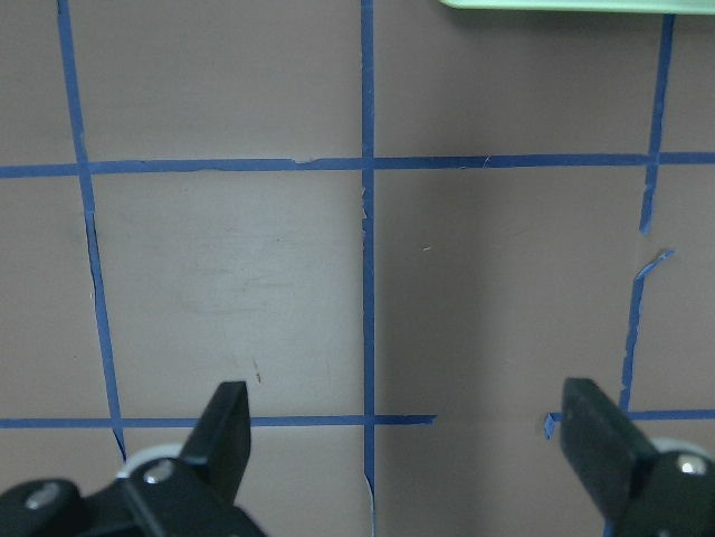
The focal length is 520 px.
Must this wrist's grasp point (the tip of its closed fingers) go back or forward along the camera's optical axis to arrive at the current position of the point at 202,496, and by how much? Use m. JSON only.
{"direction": "back", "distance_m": 0.068}

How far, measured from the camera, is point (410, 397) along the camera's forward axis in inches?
19.06

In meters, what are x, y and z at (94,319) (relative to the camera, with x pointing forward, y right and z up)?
(0.465, -0.242, -0.047)

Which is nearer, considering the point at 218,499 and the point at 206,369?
the point at 218,499

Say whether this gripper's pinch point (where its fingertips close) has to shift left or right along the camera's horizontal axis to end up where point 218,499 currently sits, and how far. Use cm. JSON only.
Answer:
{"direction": "left", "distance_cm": 3.6}

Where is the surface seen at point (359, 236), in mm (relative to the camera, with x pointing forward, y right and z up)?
(448, -6, 26)

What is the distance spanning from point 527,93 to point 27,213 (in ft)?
1.41

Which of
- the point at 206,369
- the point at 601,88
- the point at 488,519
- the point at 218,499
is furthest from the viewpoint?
the point at 488,519

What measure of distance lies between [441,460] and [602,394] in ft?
1.31

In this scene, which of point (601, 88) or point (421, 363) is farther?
point (421, 363)

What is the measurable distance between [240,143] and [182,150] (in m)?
0.05

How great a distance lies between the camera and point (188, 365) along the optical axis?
474mm

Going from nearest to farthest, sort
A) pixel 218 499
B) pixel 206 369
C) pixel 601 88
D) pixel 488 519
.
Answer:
pixel 218 499 → pixel 601 88 → pixel 206 369 → pixel 488 519

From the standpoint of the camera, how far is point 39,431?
491 mm

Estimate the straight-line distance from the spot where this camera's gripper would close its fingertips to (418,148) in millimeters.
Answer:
306

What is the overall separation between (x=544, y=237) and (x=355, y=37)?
0.746 feet

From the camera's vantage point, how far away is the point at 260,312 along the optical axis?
462 millimetres

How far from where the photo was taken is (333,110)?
0.42 m

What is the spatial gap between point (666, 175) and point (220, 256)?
1.258 ft

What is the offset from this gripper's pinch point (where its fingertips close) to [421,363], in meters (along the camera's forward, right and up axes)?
(0.317, 0.039, -0.049)

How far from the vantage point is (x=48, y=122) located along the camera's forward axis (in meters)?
0.42

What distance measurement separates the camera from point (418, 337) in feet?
1.54

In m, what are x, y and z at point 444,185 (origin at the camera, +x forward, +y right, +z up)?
(0.439, 0.065, 0.068)

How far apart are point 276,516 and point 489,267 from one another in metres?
0.32

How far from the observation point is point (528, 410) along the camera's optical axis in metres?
0.49

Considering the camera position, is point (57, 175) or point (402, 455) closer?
point (57, 175)

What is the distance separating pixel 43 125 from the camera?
0.43 m
